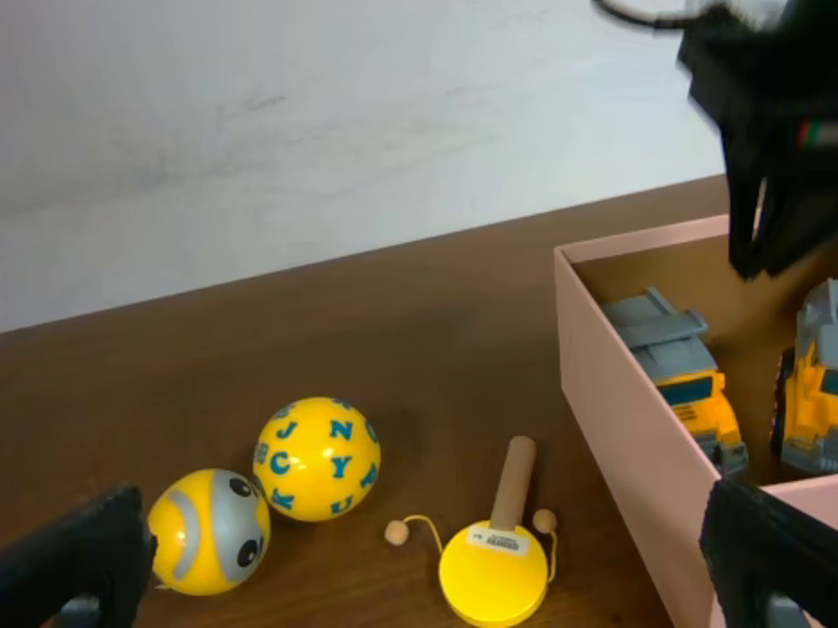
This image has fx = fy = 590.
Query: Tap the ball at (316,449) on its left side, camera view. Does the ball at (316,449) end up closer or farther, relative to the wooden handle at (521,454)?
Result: Closer.
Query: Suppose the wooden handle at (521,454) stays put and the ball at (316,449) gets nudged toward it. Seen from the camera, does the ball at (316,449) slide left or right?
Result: Right.
